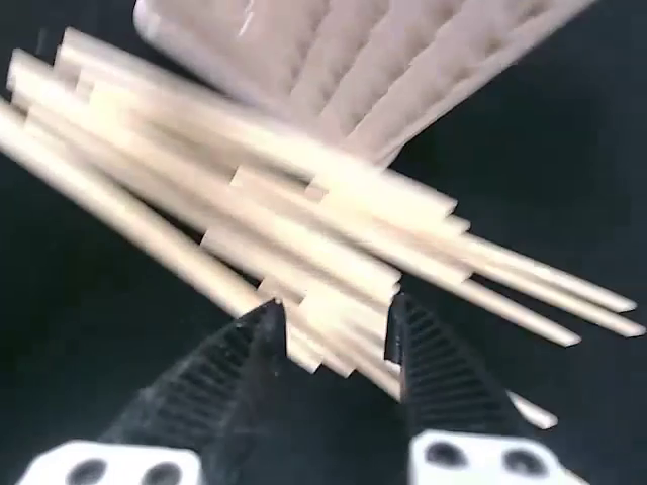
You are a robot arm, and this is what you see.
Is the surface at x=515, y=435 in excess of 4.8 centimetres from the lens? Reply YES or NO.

YES

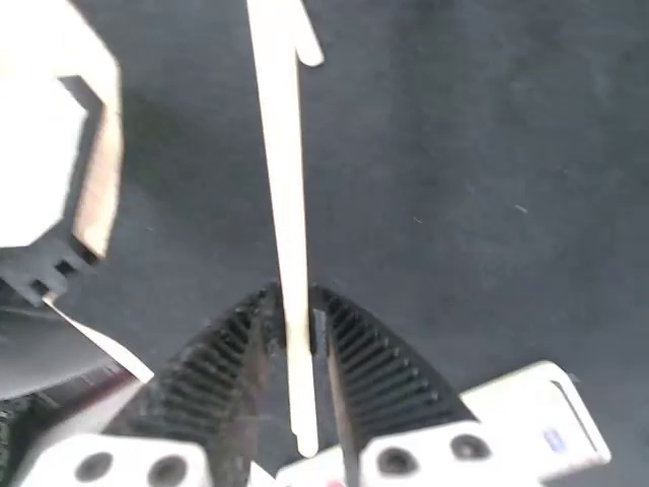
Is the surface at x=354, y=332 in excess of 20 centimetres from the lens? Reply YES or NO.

NO

